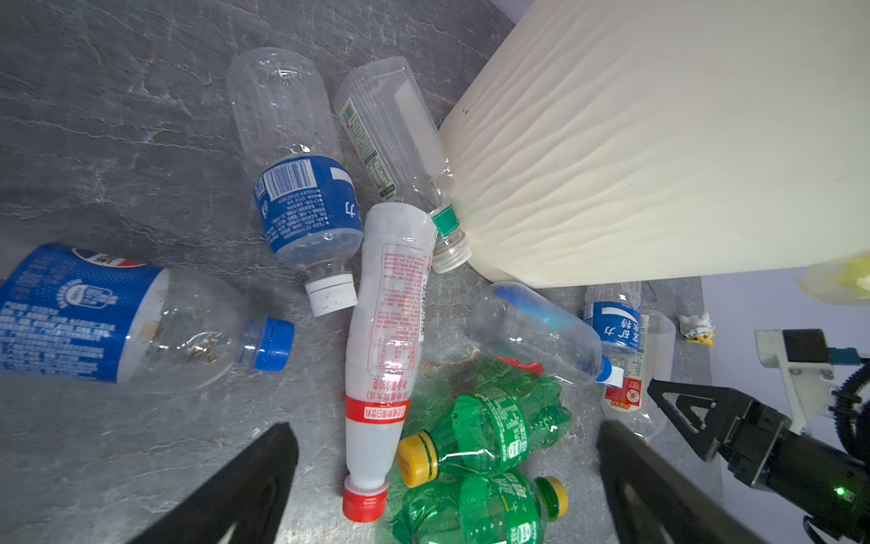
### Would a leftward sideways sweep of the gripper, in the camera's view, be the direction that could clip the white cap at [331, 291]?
Yes.

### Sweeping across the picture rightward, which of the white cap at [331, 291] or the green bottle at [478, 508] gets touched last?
The green bottle.

